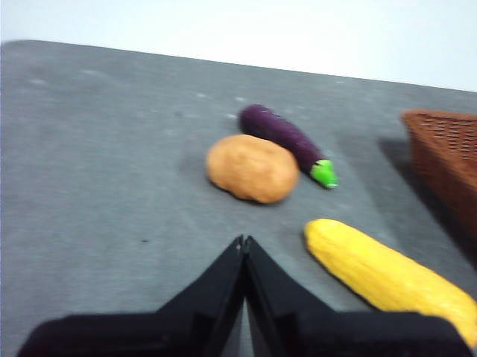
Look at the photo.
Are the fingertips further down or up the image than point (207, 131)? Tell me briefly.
In the image, the fingertips appear further down.

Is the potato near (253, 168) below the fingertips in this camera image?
No.

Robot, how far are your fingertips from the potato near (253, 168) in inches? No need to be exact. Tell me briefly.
7 inches in a straight line.

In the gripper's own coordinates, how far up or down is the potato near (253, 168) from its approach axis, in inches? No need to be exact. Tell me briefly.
Shift 1 inch down.

